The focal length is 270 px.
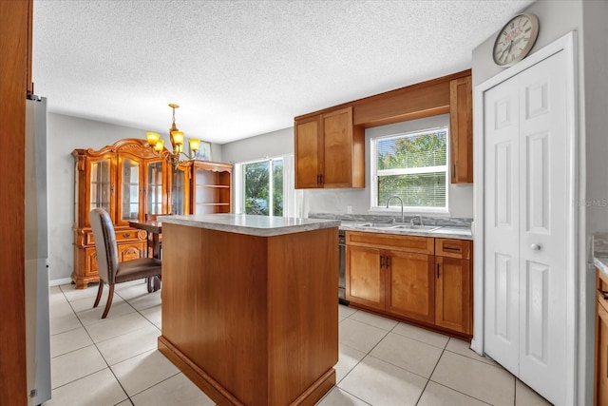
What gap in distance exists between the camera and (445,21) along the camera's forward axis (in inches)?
74.7

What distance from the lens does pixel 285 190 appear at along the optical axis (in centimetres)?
473

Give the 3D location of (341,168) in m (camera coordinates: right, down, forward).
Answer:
(0.47, -0.43, 3.42)

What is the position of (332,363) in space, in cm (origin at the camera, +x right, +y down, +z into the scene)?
(18, 104, 179)

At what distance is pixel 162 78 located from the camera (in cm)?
270

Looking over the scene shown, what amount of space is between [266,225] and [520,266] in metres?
1.71

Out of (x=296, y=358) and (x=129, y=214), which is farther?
(x=129, y=214)

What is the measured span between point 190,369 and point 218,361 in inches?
14.0

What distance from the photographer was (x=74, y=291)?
359 cm

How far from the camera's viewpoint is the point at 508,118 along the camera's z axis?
191 centimetres

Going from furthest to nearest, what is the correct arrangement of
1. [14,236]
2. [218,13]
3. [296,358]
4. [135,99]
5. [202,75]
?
1. [135,99]
2. [202,75]
3. [218,13]
4. [296,358]
5. [14,236]

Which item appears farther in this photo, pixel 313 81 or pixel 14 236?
pixel 313 81

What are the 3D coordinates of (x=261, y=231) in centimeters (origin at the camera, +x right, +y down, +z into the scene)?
(-20, 14, 131)

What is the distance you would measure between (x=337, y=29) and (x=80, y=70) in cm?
238

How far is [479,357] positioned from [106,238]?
352 cm

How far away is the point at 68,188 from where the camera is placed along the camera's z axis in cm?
392

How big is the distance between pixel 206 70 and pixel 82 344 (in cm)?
258

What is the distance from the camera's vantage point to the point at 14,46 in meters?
0.79

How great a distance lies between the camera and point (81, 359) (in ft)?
6.72

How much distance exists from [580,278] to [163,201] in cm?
482

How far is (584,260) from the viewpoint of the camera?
4.79 feet

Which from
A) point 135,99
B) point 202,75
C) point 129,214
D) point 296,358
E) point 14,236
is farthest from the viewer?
point 129,214

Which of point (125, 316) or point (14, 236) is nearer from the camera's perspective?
point (14, 236)
